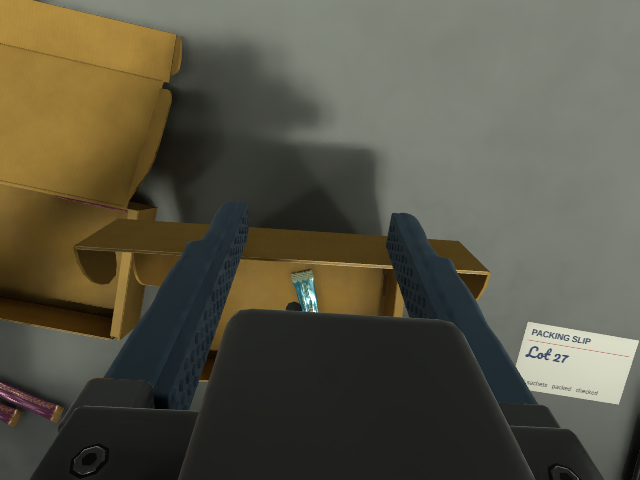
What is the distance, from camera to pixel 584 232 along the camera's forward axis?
0.40 meters

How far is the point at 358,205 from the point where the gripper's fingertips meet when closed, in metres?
0.22

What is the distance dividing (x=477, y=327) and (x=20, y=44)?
17.51 inches

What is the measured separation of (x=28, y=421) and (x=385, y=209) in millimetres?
438

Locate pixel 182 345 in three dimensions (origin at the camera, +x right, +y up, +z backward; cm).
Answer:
(-3.1, -2.4, -8.7)

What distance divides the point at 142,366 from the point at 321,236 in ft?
0.47

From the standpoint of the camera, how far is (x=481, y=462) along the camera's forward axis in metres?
0.03

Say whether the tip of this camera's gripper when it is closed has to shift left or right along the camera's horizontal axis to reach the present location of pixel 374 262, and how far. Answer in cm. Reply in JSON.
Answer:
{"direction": "right", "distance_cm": 2.7}

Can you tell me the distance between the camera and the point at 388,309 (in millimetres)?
380

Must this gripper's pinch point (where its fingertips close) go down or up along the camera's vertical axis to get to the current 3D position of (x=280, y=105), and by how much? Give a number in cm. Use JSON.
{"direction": "up", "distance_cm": 12.2}

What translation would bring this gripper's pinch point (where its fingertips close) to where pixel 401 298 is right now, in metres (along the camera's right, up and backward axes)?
(0.076, -0.061, -0.186)

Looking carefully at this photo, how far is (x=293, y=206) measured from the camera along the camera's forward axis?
0.38m

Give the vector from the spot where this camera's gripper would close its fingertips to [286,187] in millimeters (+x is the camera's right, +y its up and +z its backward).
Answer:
(-33, 45, -212)

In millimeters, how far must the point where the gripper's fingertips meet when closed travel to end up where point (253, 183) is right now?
225

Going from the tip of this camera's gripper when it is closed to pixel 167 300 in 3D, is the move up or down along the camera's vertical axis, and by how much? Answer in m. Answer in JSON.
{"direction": "down", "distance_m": 0.023}

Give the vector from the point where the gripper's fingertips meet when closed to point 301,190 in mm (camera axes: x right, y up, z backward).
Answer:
(-18, 42, -213)

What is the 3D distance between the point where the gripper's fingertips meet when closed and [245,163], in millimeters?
230

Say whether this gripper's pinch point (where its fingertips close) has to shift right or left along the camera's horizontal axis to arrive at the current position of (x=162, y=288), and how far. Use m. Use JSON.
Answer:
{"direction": "left", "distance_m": 0.042}

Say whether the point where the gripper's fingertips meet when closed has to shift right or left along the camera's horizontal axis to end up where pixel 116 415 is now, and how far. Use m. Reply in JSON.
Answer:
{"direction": "left", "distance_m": 0.031}

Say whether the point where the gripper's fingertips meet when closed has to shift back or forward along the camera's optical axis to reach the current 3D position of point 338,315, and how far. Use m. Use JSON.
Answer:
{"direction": "back", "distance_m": 0.118}
